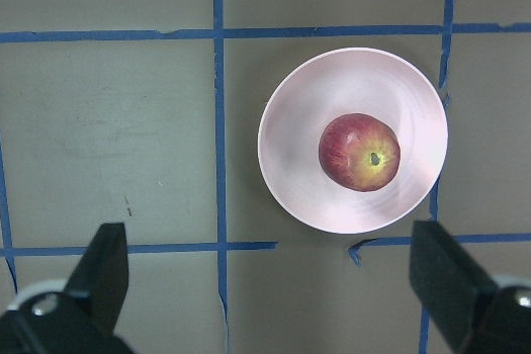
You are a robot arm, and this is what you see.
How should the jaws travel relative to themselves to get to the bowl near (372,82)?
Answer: right 4.9 inches, up 0.3 inches and forward 13.6 inches
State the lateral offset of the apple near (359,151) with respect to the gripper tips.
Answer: right 3.9 inches
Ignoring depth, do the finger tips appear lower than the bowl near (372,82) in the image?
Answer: yes
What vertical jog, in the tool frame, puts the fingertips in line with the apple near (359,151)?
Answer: down 1.9 inches
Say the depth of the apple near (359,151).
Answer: approximately 17.2 inches
